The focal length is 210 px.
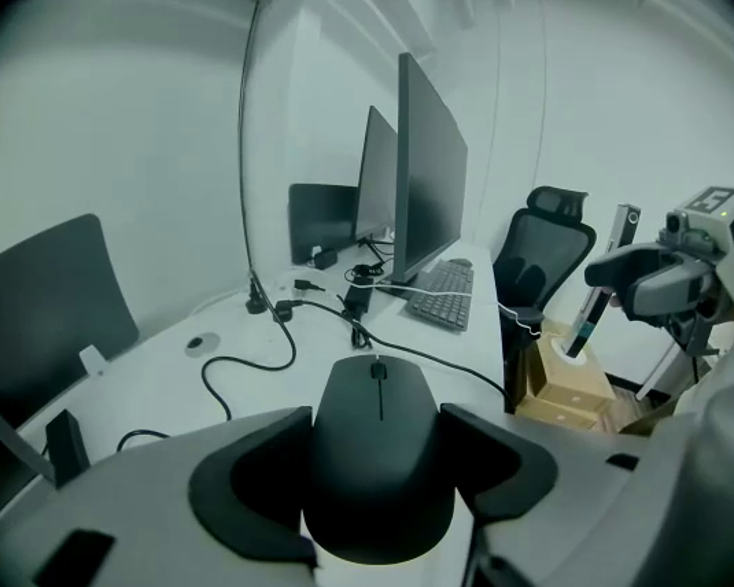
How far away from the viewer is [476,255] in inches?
38.76

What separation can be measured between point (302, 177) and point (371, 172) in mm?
211

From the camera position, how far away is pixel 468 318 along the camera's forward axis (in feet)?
1.340

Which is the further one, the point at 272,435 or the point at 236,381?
the point at 236,381

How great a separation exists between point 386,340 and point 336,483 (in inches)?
12.10

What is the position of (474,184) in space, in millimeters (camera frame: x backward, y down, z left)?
(-1158, -710, -673)

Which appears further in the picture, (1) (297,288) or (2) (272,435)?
(1) (297,288)

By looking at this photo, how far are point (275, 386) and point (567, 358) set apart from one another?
1337 millimetres

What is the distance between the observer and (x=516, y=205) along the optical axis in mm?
1091

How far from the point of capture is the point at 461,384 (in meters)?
0.280

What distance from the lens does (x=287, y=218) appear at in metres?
0.585

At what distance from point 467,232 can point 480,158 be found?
1.607 ft

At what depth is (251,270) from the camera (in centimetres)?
30.0

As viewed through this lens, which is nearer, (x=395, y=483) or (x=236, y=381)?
(x=395, y=483)

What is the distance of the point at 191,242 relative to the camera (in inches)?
20.65

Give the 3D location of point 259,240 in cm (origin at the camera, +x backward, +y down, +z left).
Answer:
(-68.7, -19.0, 37.8)

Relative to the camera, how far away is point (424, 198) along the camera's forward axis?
1.009ft

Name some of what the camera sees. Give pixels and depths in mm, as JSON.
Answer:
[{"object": "black computer mouse", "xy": [376, 412], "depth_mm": 88}]
